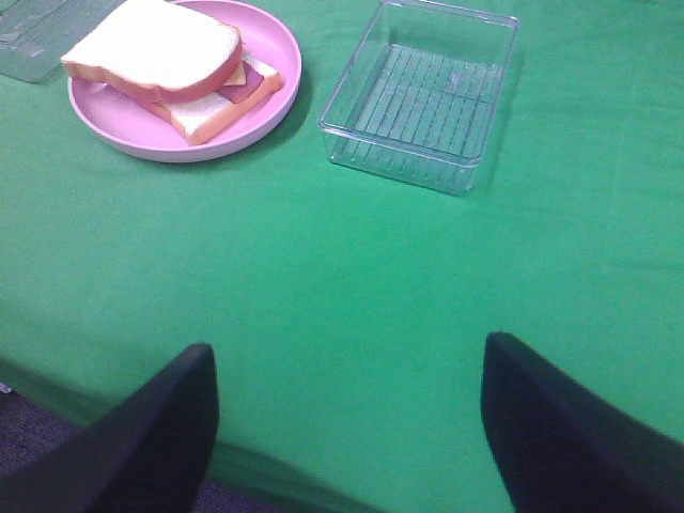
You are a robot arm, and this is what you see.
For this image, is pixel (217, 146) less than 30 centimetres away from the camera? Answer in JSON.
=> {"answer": false}
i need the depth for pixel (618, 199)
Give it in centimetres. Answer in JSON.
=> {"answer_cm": 43.6}
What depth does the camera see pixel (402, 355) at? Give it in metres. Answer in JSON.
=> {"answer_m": 0.362}
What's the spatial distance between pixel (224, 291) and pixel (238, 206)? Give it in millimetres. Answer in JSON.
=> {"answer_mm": 77}
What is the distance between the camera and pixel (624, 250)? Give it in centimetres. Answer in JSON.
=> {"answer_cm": 40.8}
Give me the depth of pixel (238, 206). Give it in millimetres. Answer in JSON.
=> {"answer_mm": 432}
